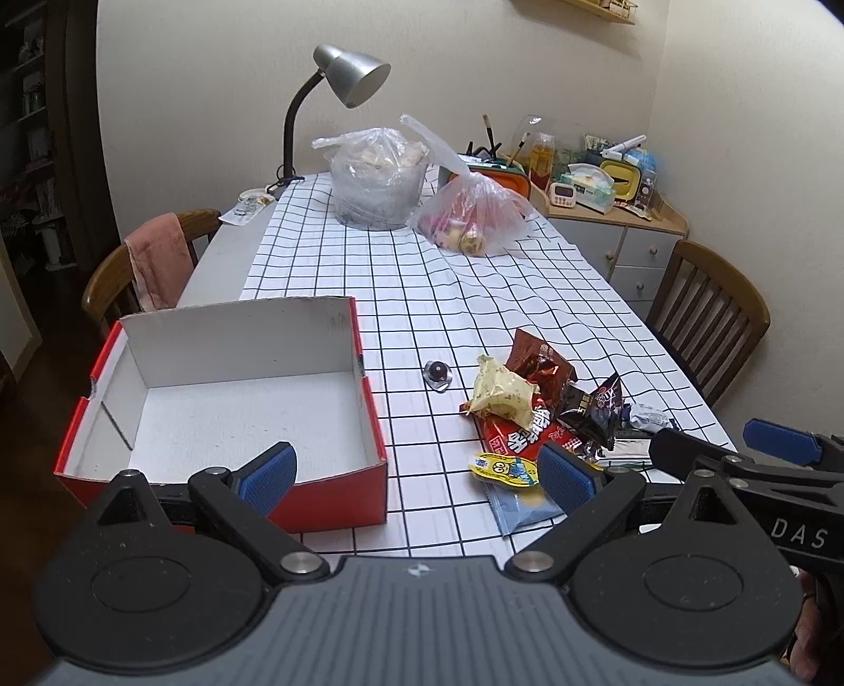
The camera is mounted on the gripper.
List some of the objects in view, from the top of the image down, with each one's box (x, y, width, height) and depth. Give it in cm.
1. silver desk lamp: [268, 44, 123, 155], 66.7 cm
2. clear plastic bag: [401, 115, 135, 140], 70.1 cm
3. clear plastic bag: [312, 128, 116, 102], 72.7 cm
4. wooden chair: [82, 209, 138, 128], 59.5 cm
5. pink towel: [125, 213, 69, 98], 72.7 cm
6. wooden chair: [646, 240, 124, 167], 97.6 cm
7. red and white box: [54, 297, 333, 235], 41.1 cm
8. red snack bag: [505, 329, 73, 91], 44.2 cm
9. yellow snack package: [468, 355, 71, 75], 37.6 cm
10. black snack bag: [559, 373, 64, 77], 38.6 cm
11. red snack bag: [476, 394, 106, 68], 39.2 cm
12. yellow snack package: [468, 453, 71, 35], 35.5 cm
13. blue plastic packet: [485, 482, 78, 54], 33.4 cm

